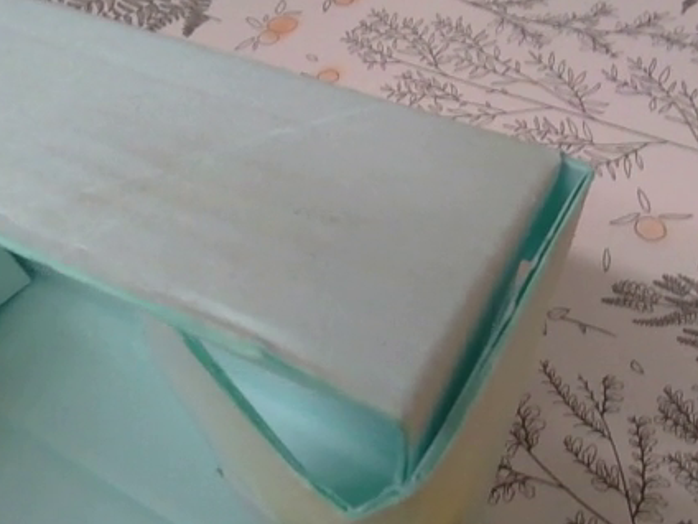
Input: In this picture, how far from the camera is the surface at (265, 254) (cm)? Return JSON.
Output: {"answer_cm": 7.0}
Input: From the camera's point of view, is the surface at (458, 231) more than 14 cm away? Return JSON.
Output: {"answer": false}
Input: How distant is the surface at (81, 218) from the surface at (458, 231) (cm)? Return JSON.
Output: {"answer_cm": 4.2}
Input: distance camera the surface at (318, 117)
(Unit: cm) Return JSON.
Output: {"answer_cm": 8.3}
